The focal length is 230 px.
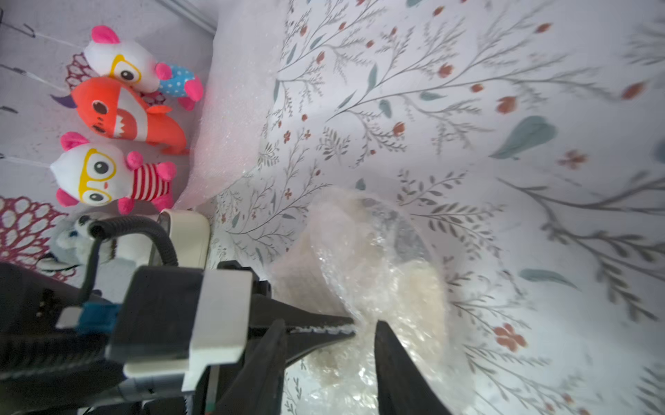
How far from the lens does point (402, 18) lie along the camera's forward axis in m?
0.226

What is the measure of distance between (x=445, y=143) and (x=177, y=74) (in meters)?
0.615

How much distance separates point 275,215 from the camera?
32.4 cm

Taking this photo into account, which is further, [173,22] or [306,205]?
[173,22]

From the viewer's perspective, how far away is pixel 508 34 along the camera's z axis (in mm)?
163

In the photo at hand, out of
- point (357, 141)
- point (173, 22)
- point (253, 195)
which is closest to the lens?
point (357, 141)

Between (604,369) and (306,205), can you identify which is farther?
(306,205)

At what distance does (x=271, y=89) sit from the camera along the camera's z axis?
0.383m

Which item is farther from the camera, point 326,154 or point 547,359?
point 326,154

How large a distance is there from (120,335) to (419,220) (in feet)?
0.603

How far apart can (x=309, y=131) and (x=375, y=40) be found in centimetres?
11.9

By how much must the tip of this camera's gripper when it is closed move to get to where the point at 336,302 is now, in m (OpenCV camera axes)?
(0.005, 0.023, 0.089)

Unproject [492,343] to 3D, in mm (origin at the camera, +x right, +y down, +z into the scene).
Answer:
(101, 82, 144)

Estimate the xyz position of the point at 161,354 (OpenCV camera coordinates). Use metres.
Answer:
(-0.064, 0.054, 0.088)

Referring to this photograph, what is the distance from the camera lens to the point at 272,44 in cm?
39.7

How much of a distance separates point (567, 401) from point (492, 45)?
0.687 feet

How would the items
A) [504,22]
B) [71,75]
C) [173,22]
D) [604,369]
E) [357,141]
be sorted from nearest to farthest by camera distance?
[604,369] < [504,22] < [357,141] < [71,75] < [173,22]

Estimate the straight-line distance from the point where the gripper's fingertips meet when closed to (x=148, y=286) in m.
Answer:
0.079

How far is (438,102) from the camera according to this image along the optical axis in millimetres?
190

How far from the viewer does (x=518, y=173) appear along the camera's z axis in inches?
5.81

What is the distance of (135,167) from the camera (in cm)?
49.6

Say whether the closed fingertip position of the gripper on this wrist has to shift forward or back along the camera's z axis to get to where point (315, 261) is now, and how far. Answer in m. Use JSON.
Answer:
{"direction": "forward", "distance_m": 0.099}

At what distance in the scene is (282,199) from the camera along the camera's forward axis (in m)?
0.318

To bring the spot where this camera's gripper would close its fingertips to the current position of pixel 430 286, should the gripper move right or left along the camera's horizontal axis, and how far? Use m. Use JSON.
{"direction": "right", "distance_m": 0.066}

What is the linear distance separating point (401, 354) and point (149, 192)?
0.624m

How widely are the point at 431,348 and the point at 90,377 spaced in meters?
0.204

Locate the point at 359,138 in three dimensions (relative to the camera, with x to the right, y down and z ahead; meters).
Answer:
(0.031, -0.063, 0.241)
